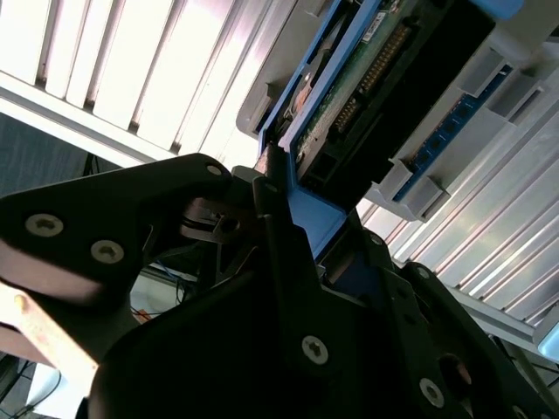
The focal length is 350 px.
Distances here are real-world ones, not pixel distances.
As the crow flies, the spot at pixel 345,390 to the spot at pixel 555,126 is 14.1 in.
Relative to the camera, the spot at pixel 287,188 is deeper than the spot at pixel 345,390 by 2.3 in.
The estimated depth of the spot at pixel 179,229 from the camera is 4.1 in.
